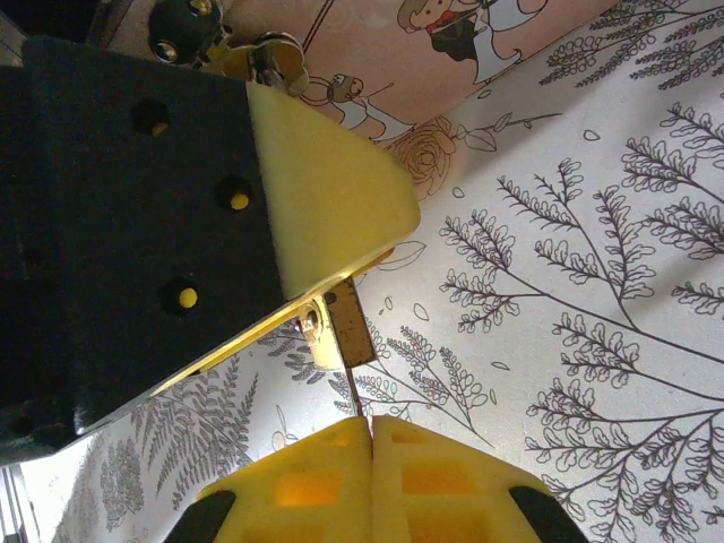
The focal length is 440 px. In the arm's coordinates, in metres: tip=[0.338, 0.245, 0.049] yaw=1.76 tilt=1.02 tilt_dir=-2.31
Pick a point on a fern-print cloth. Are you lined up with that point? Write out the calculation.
Fern-print cloth: pixel (588, 283)
Going straight down, the gripper lands at: (460, 432)
Error right in the picture ~ 0.039 m
Error up in the picture ~ 0.032 m
Picture right, in the arm's axes = (cos(yaw), sin(yaw)) = (cos(1.76), sin(1.76)) = (-0.188, 0.982)
Picture up, in the arm's axes = (-sin(yaw), cos(yaw)) = (-0.982, -0.188)
Move = error right * picture right + error up * picture up = 0.039 * (-0.188, 0.982) + 0.032 * (-0.982, -0.188) = (-0.039, 0.032) m
New position = tip + move = (0.338, 0.245) + (-0.039, 0.032) = (0.299, 0.277) m
Length of the move = sqrt((-0.039)**2 + 0.032**2) = 0.050 m
Lined up (within 0.02 m)? 0.050 >= 0.02, so no
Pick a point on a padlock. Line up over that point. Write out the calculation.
Padlock: pixel (339, 326)
Going straight down, the gripper lands at: (460, 432)
Error right in the picture ~ 0.003 m
Error up in the picture ~ 0.023 m
Picture right, in the arm's axes = (cos(yaw), sin(yaw)) = (cos(1.76), sin(1.76)) = (-0.188, 0.982)
Picture up, in the arm's axes = (-sin(yaw), cos(yaw)) = (-0.982, -0.188)
Move = error right * picture right + error up * picture up = 0.003 * (-0.188, 0.982) + 0.023 * (-0.982, -0.188) = (-0.023, -0.001) m
New position = tip + move = (0.338, 0.245) + (-0.023, -0.001) = (0.315, 0.244) m
Length of the move = sqrt((-0.023)**2 + (-0.001)**2) = 0.023 m
Lined up to begin with (within 0.02 m)? 0.023 >= 0.02, so no
